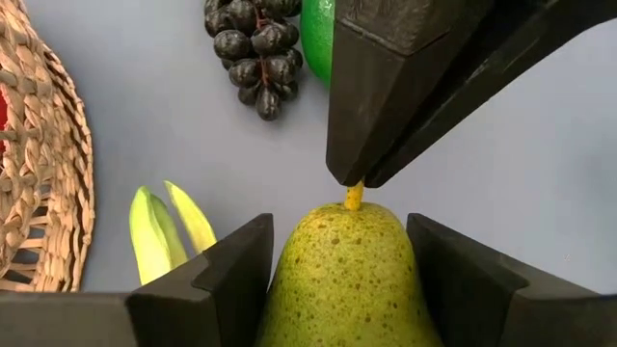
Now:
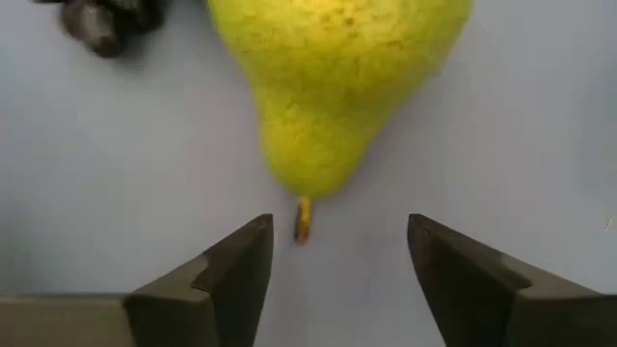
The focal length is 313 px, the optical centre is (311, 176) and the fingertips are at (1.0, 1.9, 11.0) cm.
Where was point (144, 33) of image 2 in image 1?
[288, 103]
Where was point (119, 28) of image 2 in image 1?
[280, 103]
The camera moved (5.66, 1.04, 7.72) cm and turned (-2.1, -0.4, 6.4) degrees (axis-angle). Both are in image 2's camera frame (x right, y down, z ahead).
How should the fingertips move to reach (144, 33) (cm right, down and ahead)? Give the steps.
In image 1: (288, 103)
Lens distortion: small
Without the rotation = (288, 103) rotated by (2.1, 0.4, -6.4) degrees = (281, 94)
Parallax in x = 281 - 144 = 137 px
Pixels from centre = 281 - 311 = -30 px
Depth = (focal length * move right - pixels from centre * move ahead) / parallax = (313 * 5.66 - (-30) * 7.72) / 137 = (1771.58 - (-231.6)) / 137 = 2003.18 / 137 = 14.6 cm
Right of the camera ~ -7.9 cm
Down from the camera ~ -6.8 cm
Offset = (right, down, depth) - fingertips = (-7.9, -6.8, 14.6) - (1.0, 1.9, 11.0) = (-8.9, -8.7, 3.6) cm
If I closed now, would that point be between the fingertips? no
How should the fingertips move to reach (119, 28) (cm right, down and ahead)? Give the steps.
In image 1: (280, 103)
Lens distortion: small
Without the rotation = (280, 103) rotated by (2.1, 0.4, -6.4) degrees = (273, 95)
Parallax in x = 273 - 119 = 154 px
Pixels from centre = 273 - 311 = -38 px
Depth = (focal length * move right - pixels from centre * move ahead) / parallax = (313 * 5.66 - (-38) * 7.72) / 154 = (1771.58 - (-293.36)) / 154 = 2064.94 / 154 = 13.4 cm
Right of the camera = (x - centre x) * depth / focal length = (119 - 311) * 13.4 / 313 = -8.2 cm
Down from the camera = (y - centre y) * depth / focal length = (28 - 176) * 13.4 / 313 = -6.3 cm
Offset = (right, down, depth) - fingertips = (-8.2, -6.3, 13.4) - (1.0, 1.9, 11.0) = (-9.2, -8.2, 2.4) cm
If I closed now, would that point be between the fingertips? no
